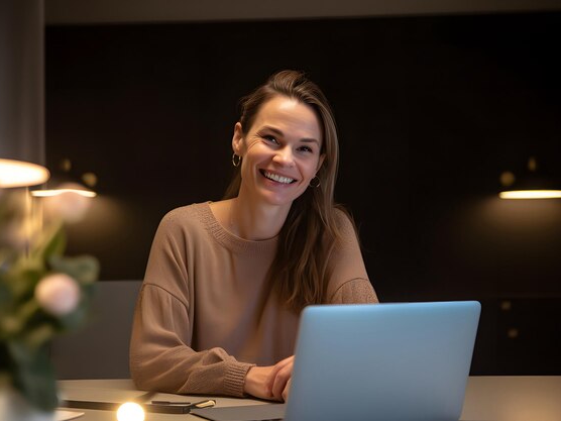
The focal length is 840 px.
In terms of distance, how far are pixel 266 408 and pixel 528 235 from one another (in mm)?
2939

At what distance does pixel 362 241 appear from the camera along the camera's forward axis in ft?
12.9

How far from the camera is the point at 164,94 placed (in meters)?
4.00

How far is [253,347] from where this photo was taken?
1.99 meters

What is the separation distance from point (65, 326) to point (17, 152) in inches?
98.8

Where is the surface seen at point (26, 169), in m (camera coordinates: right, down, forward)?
(-0.66, -0.11, 2.18)

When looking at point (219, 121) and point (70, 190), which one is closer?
point (70, 190)

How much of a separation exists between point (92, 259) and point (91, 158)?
3.45 metres

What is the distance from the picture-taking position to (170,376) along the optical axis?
1.56m

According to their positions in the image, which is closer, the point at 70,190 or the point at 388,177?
the point at 70,190

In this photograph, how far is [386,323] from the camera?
3.29 feet

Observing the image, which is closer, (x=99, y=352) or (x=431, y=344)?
(x=431, y=344)

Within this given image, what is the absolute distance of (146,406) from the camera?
1.26 m

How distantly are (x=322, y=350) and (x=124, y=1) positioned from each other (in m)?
3.44

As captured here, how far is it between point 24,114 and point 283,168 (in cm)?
158

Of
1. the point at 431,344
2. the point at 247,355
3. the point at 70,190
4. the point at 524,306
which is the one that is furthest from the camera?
the point at 524,306

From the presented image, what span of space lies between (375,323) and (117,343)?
3.95 feet

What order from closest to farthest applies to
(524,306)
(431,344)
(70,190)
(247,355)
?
(70,190) → (431,344) → (247,355) → (524,306)

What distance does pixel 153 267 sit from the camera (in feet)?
6.18

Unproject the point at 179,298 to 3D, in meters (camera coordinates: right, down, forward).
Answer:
(-0.23, 0.20, 1.86)

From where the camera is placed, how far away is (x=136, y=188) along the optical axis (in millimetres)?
4000

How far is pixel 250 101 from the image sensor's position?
7.06 ft

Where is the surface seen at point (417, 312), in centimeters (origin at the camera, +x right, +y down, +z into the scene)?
(17, 13, 103)
